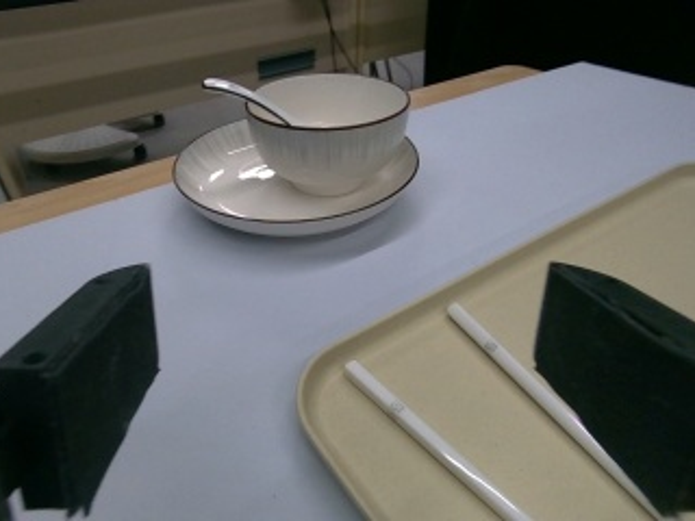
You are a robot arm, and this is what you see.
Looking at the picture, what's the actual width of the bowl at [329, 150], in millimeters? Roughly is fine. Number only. 99
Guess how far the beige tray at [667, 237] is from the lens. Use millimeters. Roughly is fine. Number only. 296
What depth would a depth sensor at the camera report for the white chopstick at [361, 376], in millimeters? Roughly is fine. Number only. 216
